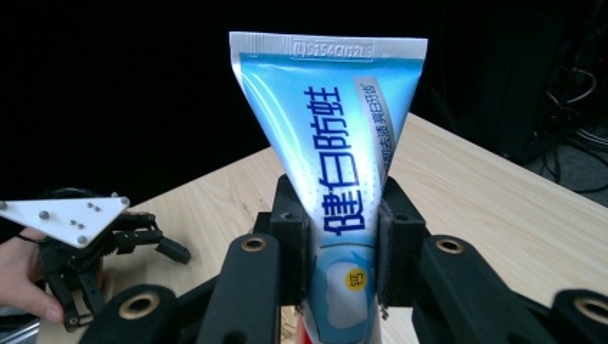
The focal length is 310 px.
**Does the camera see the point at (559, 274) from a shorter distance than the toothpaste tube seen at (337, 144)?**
Nope.

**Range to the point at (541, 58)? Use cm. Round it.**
Close to 103 centimeters.

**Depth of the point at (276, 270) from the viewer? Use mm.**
Around 62 millimeters.

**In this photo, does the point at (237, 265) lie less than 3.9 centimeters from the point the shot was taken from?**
Nope.

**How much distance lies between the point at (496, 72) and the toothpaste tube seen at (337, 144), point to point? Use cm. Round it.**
roughly 134 centimeters

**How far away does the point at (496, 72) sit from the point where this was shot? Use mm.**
The camera is 1160 millimeters from the point at (496, 72).

